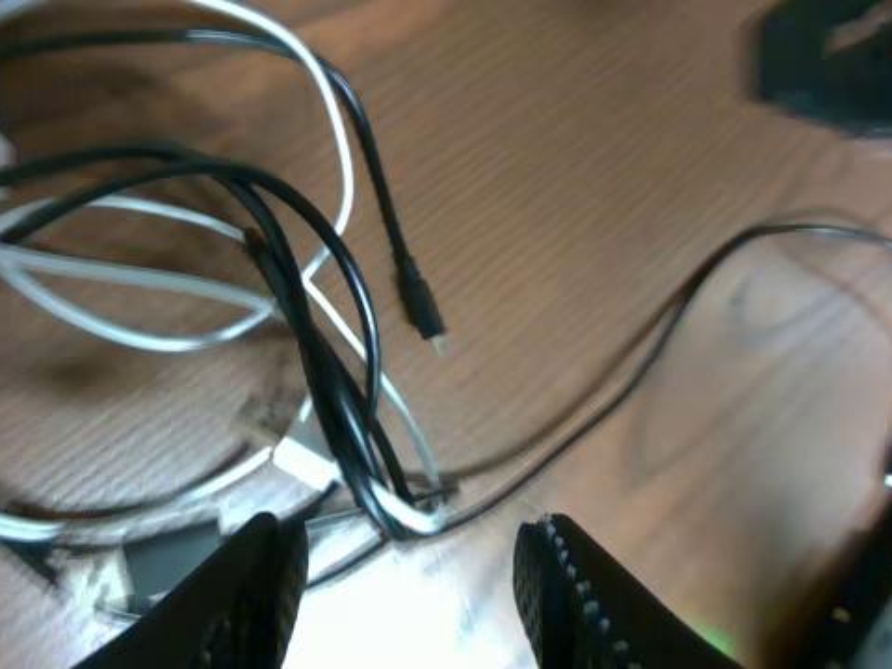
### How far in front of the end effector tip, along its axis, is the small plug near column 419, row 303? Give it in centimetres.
13.4 centimetres ahead.

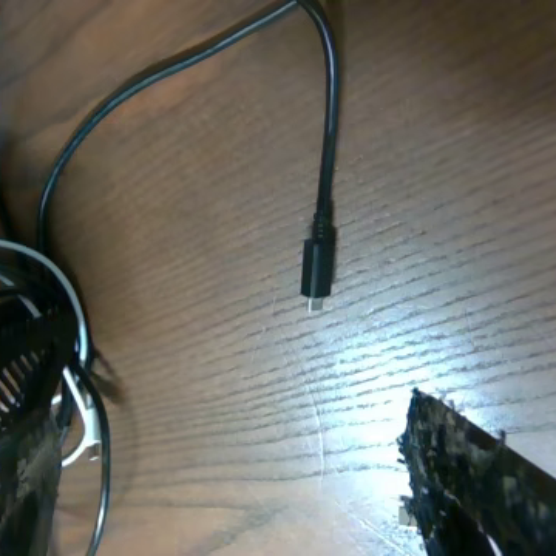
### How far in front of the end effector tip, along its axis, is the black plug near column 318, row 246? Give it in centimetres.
10.3 centimetres ahead.

